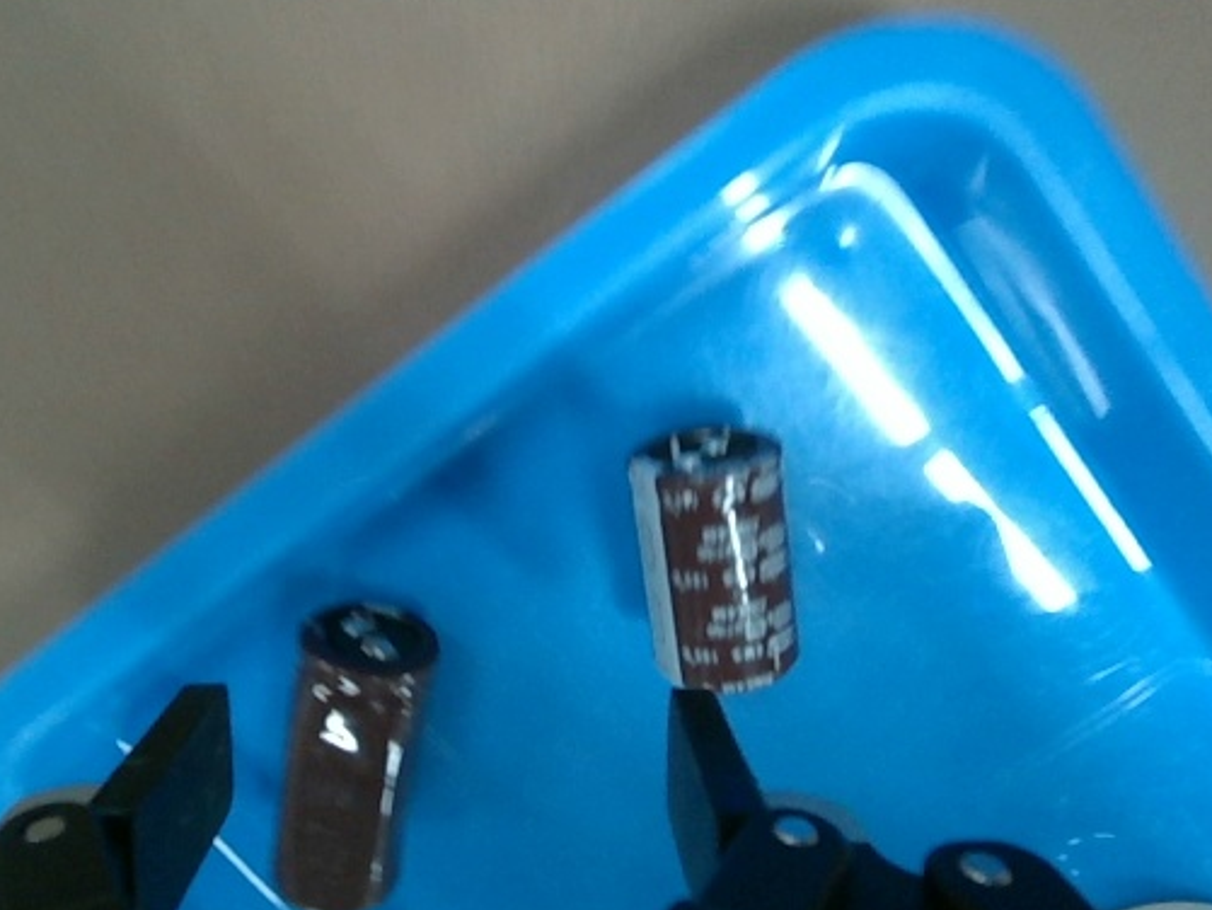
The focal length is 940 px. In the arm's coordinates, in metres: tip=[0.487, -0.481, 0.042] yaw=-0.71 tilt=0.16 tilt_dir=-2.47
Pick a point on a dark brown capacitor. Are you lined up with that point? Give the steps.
Dark brown capacitor: at (366, 654)
Where the gripper would land: (466, 621)
Offset right in the picture ≈ -0.020 m
Offset up in the picture ≈ 0.003 m
Picture right, in the arm's axes = (cos(yaw), sin(yaw)) = (cos(-0.71), sin(-0.71)) = (0.758, -0.652)
Picture up, in the arm's axes = (-sin(yaw), cos(yaw)) = (0.652, 0.758)
Move = offset right × picture right + offset up × picture up = -0.020 × (0.758, -0.652) + 0.003 × (0.652, 0.758) = (-0.013, 0.015) m
Goal = tip + move = (0.487, -0.481) + (-0.013, 0.015) = (0.474, -0.466) m
Distance to move = √((-0.013)² + 0.015²) = 0.01985 m
Lined up (within 0.02 m)? 0.01985 < 0.02, so yes
